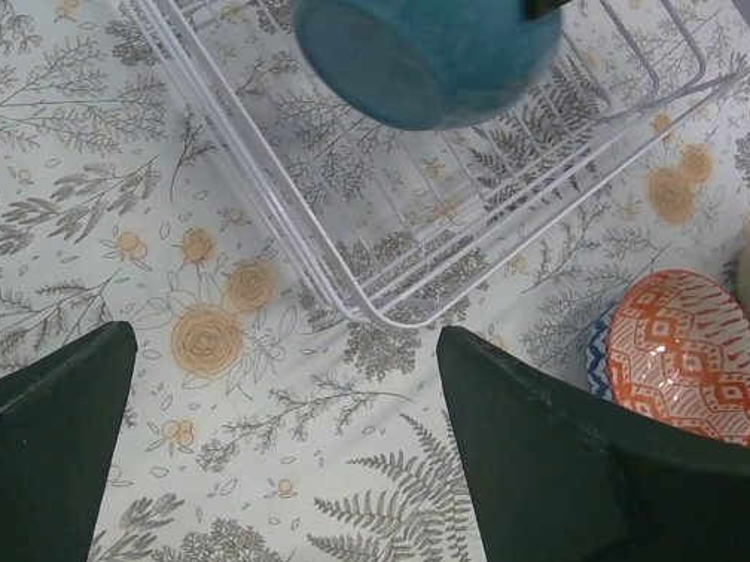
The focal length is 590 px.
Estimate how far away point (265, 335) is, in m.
0.34
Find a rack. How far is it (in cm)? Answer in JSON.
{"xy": [393, 220], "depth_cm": 37.7}
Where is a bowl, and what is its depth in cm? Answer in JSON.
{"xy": [412, 24], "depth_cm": 19.1}
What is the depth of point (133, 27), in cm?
35.7
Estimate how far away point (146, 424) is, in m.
0.32
